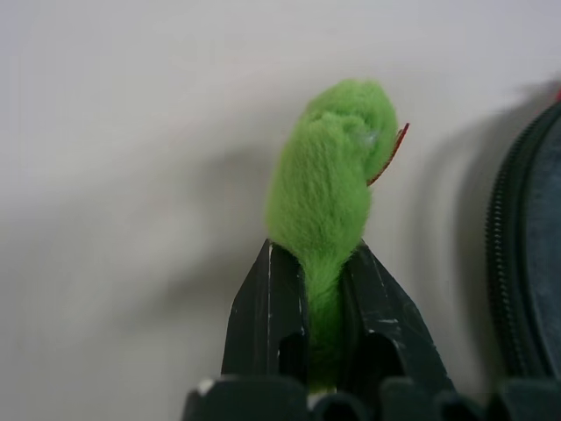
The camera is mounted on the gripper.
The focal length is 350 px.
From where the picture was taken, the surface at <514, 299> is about 9.4 cm away.
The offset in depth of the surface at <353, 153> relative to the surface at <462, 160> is -5.9 cm.
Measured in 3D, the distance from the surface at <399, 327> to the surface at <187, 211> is 7.6 cm.
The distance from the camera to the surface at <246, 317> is 6.5 cm.
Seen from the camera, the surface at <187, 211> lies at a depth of 11.3 cm.
